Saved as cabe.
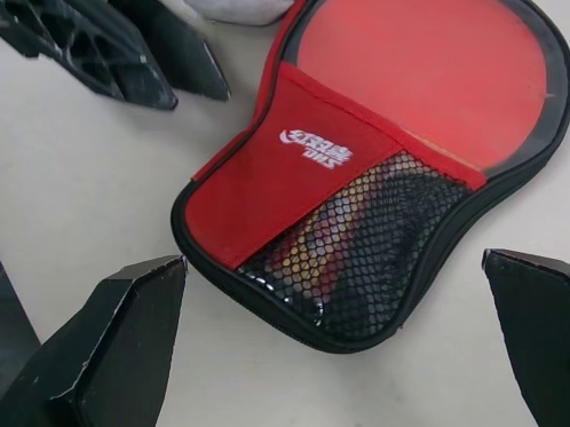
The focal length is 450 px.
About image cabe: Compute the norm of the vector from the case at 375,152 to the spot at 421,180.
~2.5 cm
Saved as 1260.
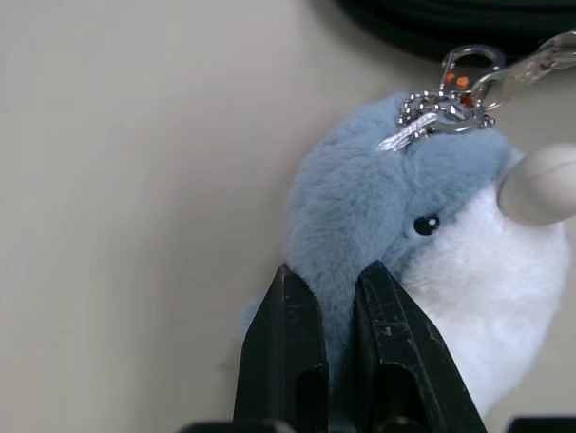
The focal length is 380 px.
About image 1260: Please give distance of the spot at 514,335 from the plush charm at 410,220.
~3.9 cm
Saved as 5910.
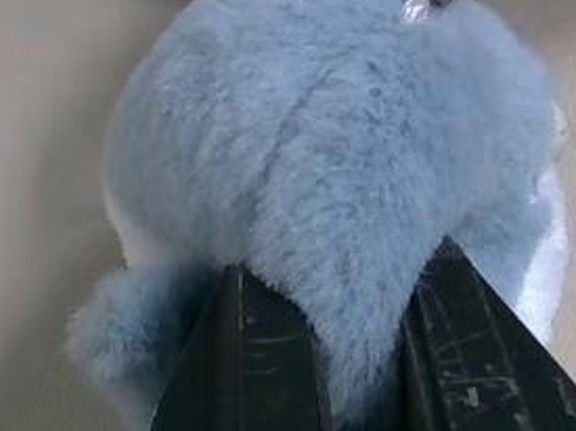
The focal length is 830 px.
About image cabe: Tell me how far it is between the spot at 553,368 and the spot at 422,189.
~13.8 cm
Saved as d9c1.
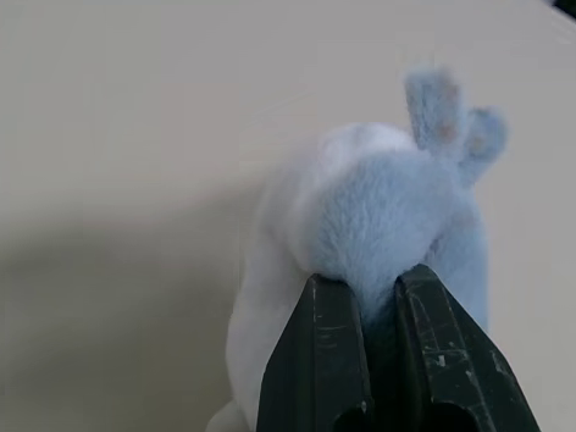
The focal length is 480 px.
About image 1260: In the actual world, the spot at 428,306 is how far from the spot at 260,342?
~4.5 cm
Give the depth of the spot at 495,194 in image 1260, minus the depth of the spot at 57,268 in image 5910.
-5.6 cm
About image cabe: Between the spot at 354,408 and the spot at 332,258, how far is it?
~6.4 cm
